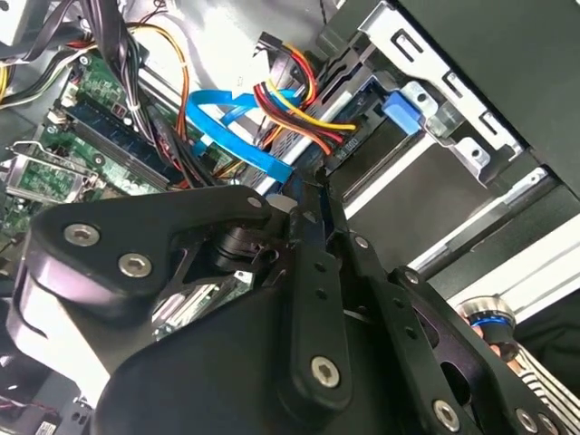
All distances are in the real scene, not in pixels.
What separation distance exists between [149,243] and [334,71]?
176 mm

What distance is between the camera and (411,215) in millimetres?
224

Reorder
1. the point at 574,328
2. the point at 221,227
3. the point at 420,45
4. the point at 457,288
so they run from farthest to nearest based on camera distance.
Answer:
the point at 574,328, the point at 457,288, the point at 420,45, the point at 221,227

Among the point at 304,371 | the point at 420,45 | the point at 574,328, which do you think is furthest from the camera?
the point at 574,328

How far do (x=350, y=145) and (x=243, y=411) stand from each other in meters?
0.12

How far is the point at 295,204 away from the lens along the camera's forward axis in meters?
0.13

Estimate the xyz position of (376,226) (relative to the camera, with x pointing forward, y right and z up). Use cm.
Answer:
(26.3, 6.4, -0.7)

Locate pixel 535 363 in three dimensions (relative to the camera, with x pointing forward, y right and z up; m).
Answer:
(0.683, 0.475, -0.285)

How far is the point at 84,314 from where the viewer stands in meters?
0.07

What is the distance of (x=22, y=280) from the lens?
0.07 meters

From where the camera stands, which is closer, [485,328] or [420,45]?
[420,45]

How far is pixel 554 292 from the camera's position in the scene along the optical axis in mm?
401

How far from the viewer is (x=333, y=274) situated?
9.0cm

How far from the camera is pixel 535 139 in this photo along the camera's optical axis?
0.13 metres

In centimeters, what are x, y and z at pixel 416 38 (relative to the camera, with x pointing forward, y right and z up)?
(12.2, 4.4, 6.1)

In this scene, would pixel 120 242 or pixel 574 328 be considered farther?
pixel 574 328

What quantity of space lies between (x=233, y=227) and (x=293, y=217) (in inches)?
0.82

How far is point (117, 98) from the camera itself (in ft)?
0.95

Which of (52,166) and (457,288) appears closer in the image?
(457,288)

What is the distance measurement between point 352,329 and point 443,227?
0.11 meters

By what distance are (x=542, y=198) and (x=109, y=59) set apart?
0.23 metres

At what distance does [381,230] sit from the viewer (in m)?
0.25

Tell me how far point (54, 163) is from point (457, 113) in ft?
1.02
